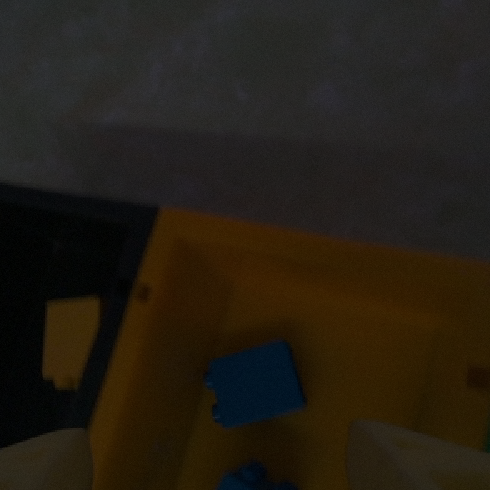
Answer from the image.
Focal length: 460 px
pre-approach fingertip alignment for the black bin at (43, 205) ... Left: 75 mm and up: 14 mm
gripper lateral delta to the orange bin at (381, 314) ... Right: 77 mm
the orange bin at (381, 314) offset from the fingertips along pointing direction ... 110 mm
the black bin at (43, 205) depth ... 198 mm
